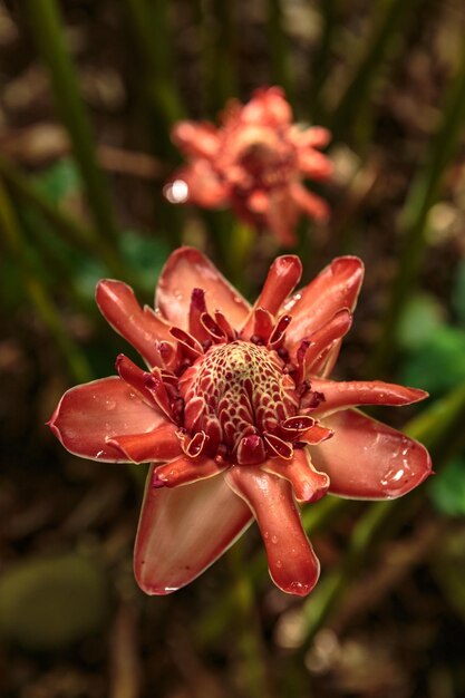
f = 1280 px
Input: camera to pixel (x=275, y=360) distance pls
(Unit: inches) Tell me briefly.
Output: Maybe 20.2 inches.
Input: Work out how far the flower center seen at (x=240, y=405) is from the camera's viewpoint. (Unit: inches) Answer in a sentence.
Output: The depth is 19.6 inches.
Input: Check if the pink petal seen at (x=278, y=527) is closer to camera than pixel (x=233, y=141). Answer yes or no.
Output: Yes.
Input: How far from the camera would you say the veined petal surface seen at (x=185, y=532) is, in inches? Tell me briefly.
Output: Looks like 19.1 inches.
